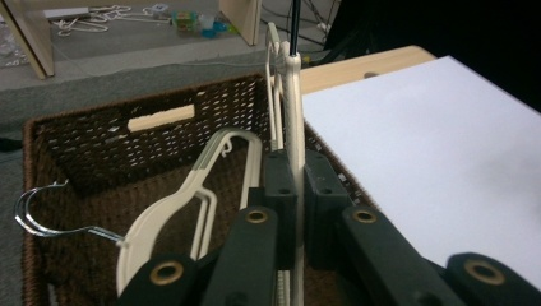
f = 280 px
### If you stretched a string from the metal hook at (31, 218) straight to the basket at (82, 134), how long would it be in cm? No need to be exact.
12 centimetres

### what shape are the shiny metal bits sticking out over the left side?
curved, like hooks

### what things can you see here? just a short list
hangers, a brown woven basket, black gripper fingers, a white sheet or board, some cables

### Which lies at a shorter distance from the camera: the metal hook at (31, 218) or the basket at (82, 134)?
the metal hook

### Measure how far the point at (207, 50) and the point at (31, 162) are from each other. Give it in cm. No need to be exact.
176 centimetres

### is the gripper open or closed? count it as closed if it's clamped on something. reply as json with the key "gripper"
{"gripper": "closed"}

